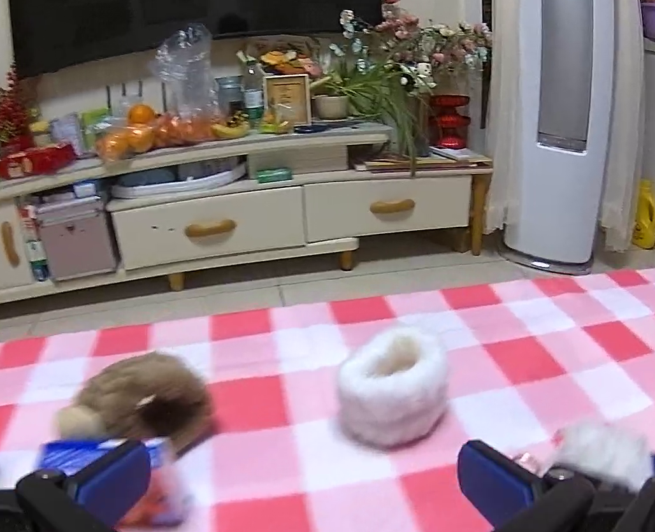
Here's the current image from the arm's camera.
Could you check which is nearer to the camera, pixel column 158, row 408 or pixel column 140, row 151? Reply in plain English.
For pixel column 158, row 408 versus pixel column 140, row 151, closer to the camera is pixel column 158, row 408.
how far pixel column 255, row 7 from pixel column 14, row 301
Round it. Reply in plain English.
The straight-line distance between pixel column 255, row 7 and pixel column 14, row 301 is 1.2 m.
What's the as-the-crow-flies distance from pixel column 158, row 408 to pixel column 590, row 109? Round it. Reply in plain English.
The direct distance between pixel column 158, row 408 and pixel column 590, row 109 works out to 1.4 m.
